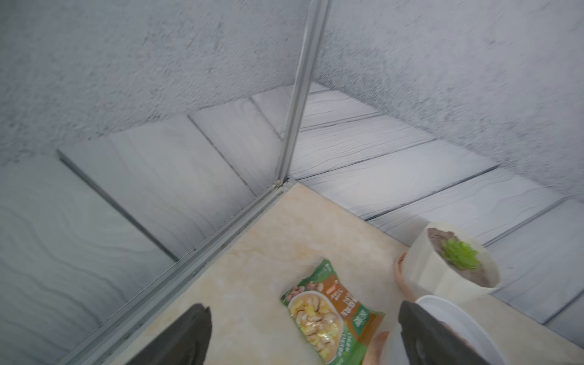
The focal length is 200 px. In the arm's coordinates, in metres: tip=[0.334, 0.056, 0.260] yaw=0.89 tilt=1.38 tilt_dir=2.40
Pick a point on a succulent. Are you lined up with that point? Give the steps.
Succulent: pixel (459, 254)
Spot straight below the gripper: below the picture
Error right in the picture ≈ 0.362 m
Error up in the picture ≈ 0.199 m
Picture right, in the arm's axes = (cos(yaw), sin(yaw)) = (cos(0.89), sin(0.89)) = (0.629, 0.777)
Picture up, in the arm's axes = (-sin(yaw), cos(yaw)) = (-0.777, 0.629)
Move = error right · picture right + error up · picture up = 0.362 · (0.629, 0.777) + 0.199 · (-0.777, 0.629) = (0.073, 0.406) m
Goal = tip + move = (0.334, 0.056) + (0.073, 0.406) = (0.407, 0.462) m
Length of the move = √(0.073² + 0.406²) = 0.413 m
Lined up (within 0.02 m)? 0.413 ≥ 0.02, so no
